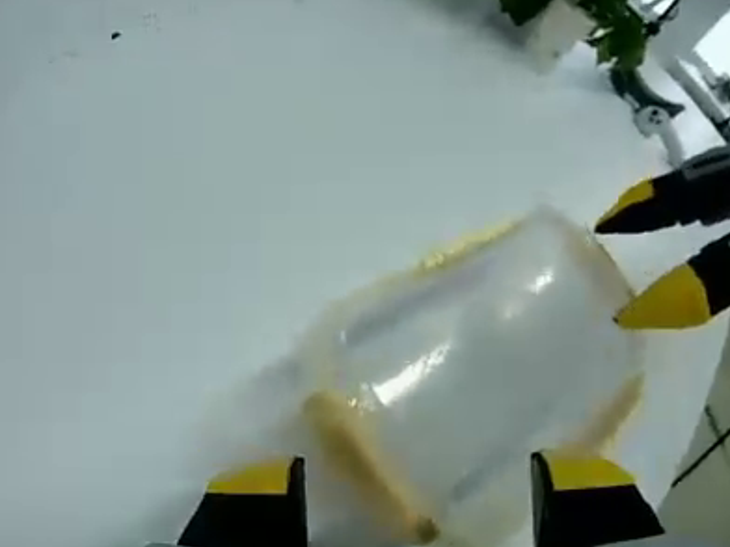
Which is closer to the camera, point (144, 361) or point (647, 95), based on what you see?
point (144, 361)

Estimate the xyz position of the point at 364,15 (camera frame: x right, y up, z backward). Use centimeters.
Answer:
(-1.1, 30.3, -39.6)

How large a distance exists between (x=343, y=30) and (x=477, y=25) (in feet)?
0.865

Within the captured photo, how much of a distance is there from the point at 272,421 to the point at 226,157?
0.544 feet

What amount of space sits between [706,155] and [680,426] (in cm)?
25.1

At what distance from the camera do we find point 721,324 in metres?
0.361

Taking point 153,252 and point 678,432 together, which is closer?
point 153,252

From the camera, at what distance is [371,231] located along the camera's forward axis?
249mm

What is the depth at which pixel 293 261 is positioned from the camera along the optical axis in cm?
22.2

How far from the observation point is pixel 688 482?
1.186m

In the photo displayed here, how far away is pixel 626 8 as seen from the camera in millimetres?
395

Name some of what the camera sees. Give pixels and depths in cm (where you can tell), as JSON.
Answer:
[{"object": "white counter", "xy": [94, 200], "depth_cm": 19.7}, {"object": "clear container", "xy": [470, 363]}]

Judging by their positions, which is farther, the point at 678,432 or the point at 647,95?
the point at 647,95

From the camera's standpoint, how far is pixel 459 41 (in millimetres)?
439

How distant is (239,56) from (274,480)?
32.5cm

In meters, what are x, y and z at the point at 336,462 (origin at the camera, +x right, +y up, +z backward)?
(-0.016, -0.092, -0.177)

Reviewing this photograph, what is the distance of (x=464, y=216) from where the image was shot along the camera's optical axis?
283mm

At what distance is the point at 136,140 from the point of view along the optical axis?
0.225 m
